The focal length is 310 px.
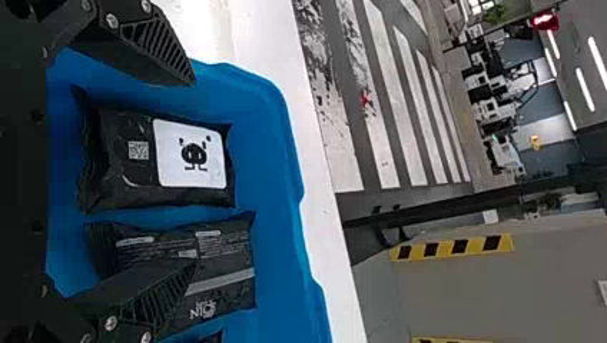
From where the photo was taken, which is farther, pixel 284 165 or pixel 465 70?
pixel 465 70

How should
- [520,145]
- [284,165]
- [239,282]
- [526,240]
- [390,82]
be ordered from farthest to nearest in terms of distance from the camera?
1. [520,145]
2. [390,82]
3. [526,240]
4. [284,165]
5. [239,282]

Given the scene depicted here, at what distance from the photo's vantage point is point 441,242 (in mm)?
2106

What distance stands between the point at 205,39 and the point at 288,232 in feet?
0.796

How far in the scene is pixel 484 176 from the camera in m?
5.798

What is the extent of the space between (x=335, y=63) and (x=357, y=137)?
2.028 ft

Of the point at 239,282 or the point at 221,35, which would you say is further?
the point at 221,35

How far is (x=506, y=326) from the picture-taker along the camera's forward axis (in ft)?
6.174

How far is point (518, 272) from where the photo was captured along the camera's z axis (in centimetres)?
183.4

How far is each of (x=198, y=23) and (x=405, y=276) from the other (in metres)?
2.273

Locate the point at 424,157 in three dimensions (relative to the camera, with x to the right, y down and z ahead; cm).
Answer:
(137.2, -14.5, 365.0)

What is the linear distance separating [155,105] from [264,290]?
198 millimetres

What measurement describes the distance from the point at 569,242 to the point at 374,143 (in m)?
1.426

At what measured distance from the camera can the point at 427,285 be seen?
2162 millimetres

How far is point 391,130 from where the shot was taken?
301.9cm

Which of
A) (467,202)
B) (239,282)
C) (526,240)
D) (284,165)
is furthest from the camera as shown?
(526,240)

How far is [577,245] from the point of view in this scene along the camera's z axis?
1.670 meters

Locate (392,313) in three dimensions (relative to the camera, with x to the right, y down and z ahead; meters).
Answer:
(0.584, 0.986, 2.119)

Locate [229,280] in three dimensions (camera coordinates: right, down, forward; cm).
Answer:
(-6.6, 9.4, 26.3)

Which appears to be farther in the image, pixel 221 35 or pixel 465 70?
pixel 465 70

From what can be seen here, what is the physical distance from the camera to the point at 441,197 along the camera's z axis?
3.776 meters

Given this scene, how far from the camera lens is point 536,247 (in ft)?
5.840

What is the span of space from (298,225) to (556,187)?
4.029 ft
